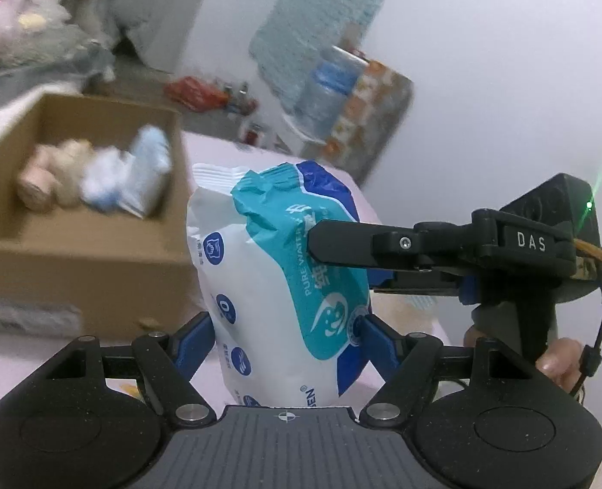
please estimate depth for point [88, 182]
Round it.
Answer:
34 centimetres, roughly.
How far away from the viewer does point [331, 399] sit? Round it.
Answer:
13 centimetres, roughly.
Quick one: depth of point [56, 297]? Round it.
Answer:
Somewhere near 18 centimetres.
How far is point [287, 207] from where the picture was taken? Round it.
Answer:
Its depth is about 12 centimetres.
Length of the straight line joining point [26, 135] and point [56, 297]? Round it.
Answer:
Looks like 26 centimetres.
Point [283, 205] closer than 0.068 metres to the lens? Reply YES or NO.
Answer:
NO
